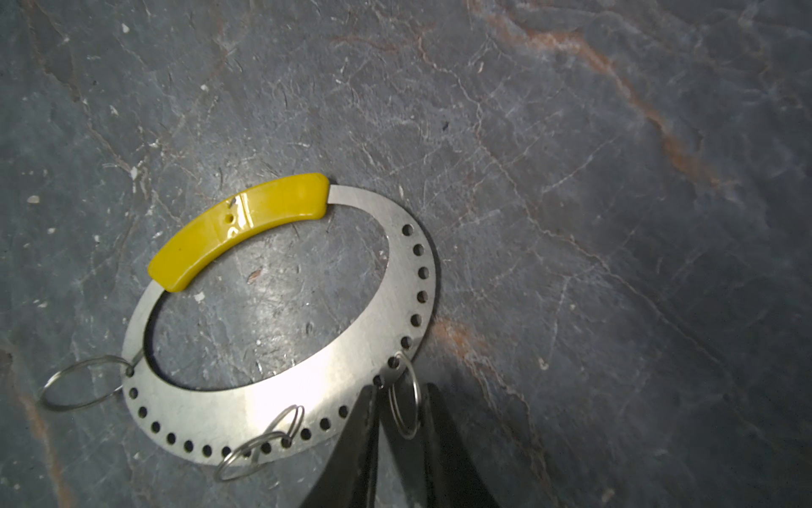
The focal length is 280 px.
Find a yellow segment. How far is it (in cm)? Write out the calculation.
Location: (286, 200)
Opposite edges: (149, 273), (328, 180)
Size in the image = sqrt((328 - 149)^2 + (273 - 180)^2) = 202 px
True size: about 8.2 cm
Distance from the camera = focal length * true size / size in the image = 280 * 8.2 / 202 = 11.4 cm
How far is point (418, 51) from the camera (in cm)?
11.8
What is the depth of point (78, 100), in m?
0.139
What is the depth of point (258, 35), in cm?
12.9
